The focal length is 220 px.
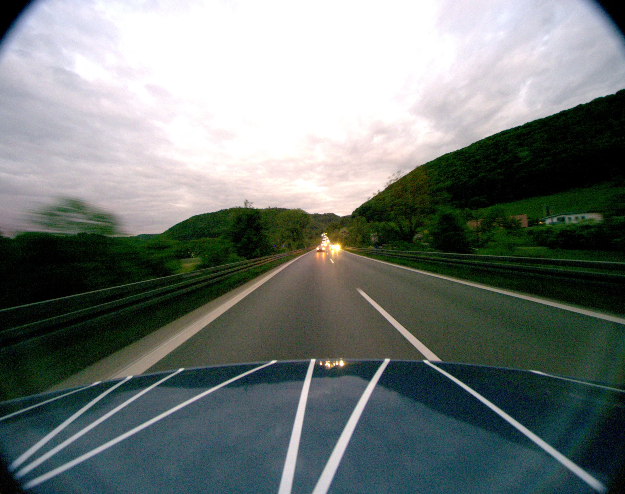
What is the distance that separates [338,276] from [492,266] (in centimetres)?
646

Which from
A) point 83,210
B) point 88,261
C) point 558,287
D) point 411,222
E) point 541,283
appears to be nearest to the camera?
point 558,287

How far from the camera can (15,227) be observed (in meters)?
9.49

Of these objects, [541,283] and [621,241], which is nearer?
[541,283]

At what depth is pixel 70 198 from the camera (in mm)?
9612

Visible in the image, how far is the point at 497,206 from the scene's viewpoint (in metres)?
71.6

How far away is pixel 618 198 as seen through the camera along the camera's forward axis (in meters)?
44.2

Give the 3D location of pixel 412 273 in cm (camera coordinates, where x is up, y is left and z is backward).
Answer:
(-132, -540, -1198)

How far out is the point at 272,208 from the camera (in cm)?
4284

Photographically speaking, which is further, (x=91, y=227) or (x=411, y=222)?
(x=411, y=222)

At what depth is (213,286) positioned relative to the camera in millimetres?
7749

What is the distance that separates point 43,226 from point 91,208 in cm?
174

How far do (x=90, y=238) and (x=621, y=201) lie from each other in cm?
8209

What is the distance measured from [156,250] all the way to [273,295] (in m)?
10.1

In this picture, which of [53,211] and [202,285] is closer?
[202,285]

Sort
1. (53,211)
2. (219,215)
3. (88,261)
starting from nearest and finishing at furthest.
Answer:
1. (53,211)
2. (88,261)
3. (219,215)

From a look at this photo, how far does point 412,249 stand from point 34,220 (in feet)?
106

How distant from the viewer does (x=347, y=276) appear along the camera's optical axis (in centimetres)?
1170

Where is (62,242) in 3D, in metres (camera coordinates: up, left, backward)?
(0.30, 10.25, -8.95)

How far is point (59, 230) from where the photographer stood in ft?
30.9

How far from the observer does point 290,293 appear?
7.81m

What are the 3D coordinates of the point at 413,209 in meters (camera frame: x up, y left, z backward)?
(6.33, -15.66, -34.59)

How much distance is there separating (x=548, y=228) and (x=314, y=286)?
83.8 m
